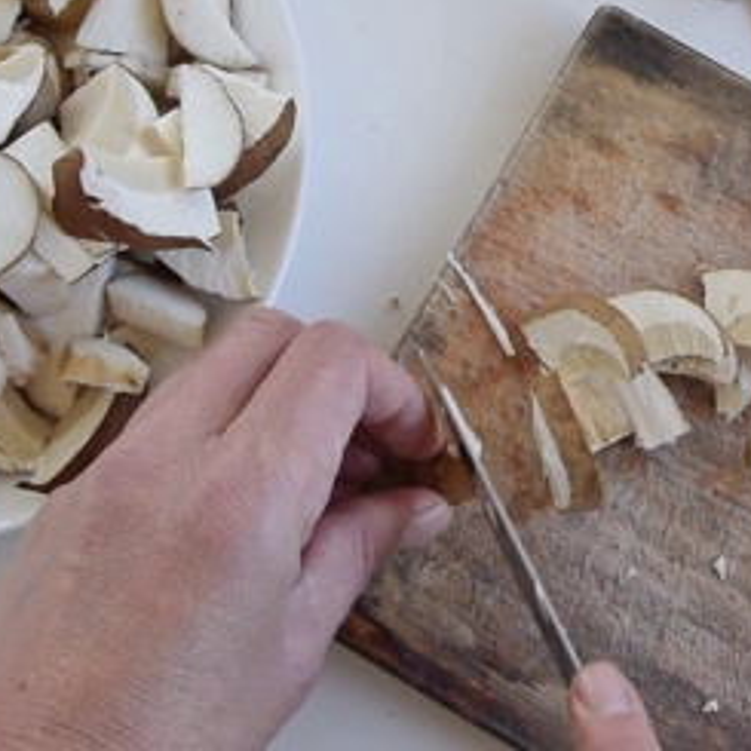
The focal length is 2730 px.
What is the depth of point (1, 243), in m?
0.820
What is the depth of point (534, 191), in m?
0.915
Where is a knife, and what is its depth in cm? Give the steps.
Pixel: (507, 531)
Opposite edges: (424, 354), (574, 675)
Apparent size = sqrt((574 - 424)^2 + (675 - 354)^2) = 354 px
Real size: about 10.7 cm
Distance from the camera = focal length * real size / apparent size = 2730 * 10.7 / 354 = 82.5 cm
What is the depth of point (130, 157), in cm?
83.1
